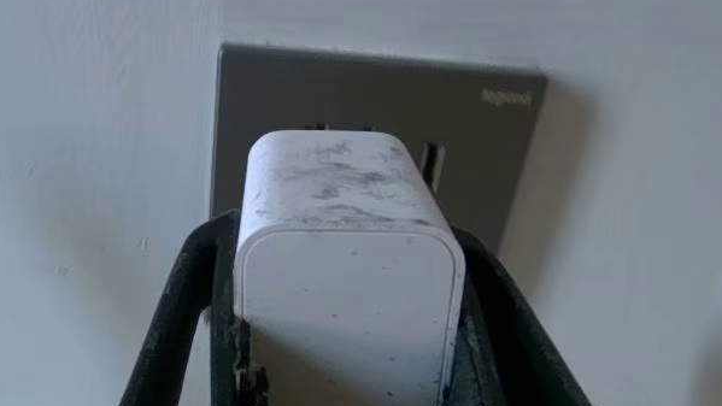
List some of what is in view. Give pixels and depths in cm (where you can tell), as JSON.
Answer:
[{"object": "white adapter", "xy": [345, 363]}, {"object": "dark grey wall socket", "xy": [291, 92], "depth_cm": 22.4}]

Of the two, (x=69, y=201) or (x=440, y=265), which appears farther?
(x=69, y=201)

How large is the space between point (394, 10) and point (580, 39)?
5.3 cm

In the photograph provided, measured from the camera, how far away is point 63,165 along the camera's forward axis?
23.3 centimetres

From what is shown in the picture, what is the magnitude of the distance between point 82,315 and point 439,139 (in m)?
0.131

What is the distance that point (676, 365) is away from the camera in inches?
11.16

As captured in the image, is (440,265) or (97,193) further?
(97,193)

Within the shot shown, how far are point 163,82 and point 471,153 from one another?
9.2cm

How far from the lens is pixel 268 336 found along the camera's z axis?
0.337ft

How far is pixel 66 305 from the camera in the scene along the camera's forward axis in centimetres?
25.3

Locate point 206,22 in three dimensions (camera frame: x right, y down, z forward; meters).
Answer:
(-0.043, -0.050, 0.220)

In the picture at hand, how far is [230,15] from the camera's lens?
22.0cm

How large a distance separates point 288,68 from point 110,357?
12.1cm

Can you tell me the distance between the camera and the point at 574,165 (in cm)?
24.8

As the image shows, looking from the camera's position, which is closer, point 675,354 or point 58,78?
point 58,78

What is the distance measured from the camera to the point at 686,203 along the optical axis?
10.10 inches

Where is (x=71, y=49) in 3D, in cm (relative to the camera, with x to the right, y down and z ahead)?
(-8.2, -4.3, 21.9)

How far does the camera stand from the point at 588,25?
0.756 feet
